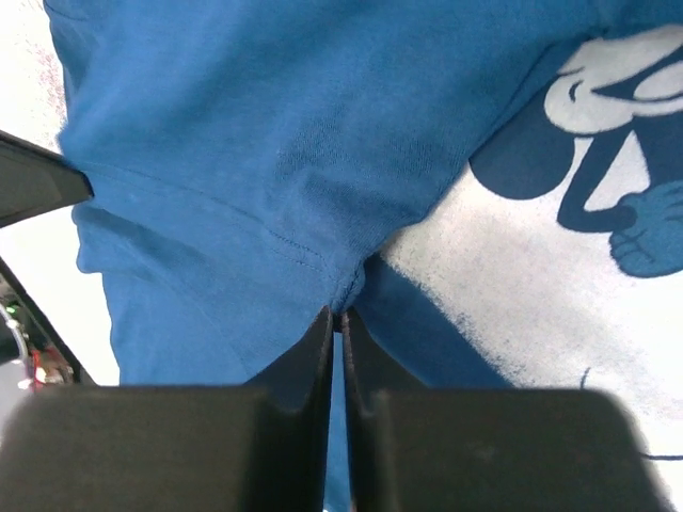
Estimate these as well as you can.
fingertips to the blue cloth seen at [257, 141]: 7.1 centimetres
